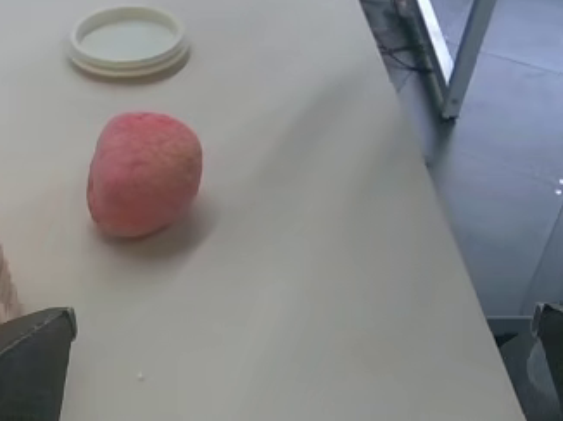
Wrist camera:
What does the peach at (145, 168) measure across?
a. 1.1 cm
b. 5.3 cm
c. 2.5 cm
b
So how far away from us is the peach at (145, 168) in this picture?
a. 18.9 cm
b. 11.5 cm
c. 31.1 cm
c
